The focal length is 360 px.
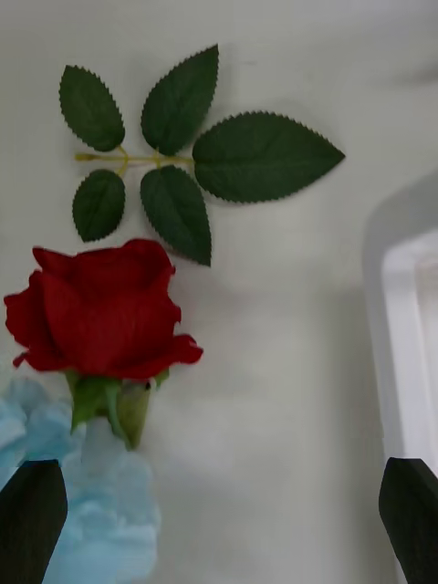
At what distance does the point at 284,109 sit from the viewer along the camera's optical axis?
0.185 metres

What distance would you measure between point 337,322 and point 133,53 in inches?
7.51

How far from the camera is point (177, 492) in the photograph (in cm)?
20.7

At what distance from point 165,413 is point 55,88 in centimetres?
21.0

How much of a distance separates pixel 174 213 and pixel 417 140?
0.411ft

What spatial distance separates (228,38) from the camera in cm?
19.2

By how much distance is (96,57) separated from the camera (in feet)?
0.698

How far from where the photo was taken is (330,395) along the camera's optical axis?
0.183 metres

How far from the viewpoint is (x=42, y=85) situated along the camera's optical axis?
223mm

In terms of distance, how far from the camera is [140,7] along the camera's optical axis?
0.205m

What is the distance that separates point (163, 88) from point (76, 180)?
3.04 inches

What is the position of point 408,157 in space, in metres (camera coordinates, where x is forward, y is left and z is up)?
(0.171, -0.094, 0.066)

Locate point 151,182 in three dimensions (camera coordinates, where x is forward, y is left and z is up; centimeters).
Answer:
(19.7, 3.5, 6.1)

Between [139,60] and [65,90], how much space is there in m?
0.052

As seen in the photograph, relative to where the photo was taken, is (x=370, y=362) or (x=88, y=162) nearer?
(x=370, y=362)

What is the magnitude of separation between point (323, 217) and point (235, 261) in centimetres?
5.0

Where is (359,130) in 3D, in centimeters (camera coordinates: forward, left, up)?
(17.7, -7.2, 8.1)

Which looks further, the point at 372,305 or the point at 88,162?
the point at 88,162

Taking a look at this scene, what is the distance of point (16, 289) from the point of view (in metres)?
0.232

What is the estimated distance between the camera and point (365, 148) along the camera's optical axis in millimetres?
176
